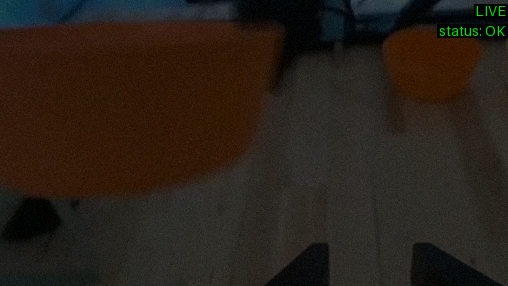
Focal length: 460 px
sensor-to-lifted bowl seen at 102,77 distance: 0.119 meters
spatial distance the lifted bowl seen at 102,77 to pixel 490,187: 0.393 meters
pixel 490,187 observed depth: 0.407 meters
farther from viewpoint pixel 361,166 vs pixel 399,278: pixel 361,166
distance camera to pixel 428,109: 0.526 meters
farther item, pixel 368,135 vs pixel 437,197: pixel 368,135
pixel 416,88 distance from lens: 0.532 meters
